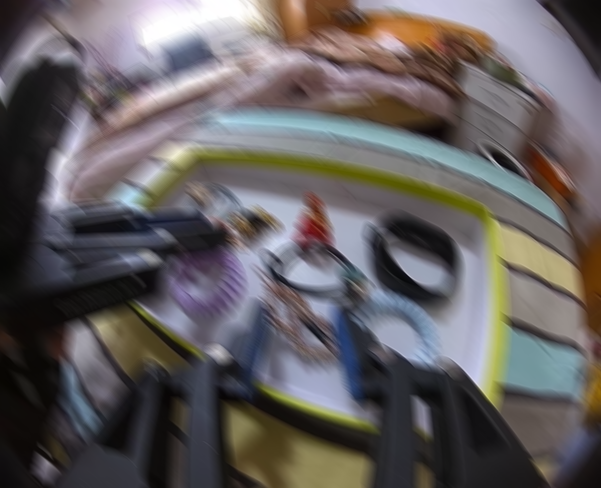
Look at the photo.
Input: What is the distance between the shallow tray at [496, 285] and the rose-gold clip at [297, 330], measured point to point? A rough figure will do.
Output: approx. 125 mm
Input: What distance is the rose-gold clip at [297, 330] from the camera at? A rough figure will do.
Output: approx. 127 mm
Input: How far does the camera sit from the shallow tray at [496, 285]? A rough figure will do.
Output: approx. 100 mm
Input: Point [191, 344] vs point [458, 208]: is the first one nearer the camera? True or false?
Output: true
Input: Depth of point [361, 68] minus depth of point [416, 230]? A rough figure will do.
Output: approx. 520 mm
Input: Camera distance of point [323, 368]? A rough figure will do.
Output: approx. 115 mm
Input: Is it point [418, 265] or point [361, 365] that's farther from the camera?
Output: point [418, 265]
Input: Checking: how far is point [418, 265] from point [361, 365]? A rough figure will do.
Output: approx. 98 mm
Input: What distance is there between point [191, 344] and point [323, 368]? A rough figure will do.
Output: approx. 71 mm
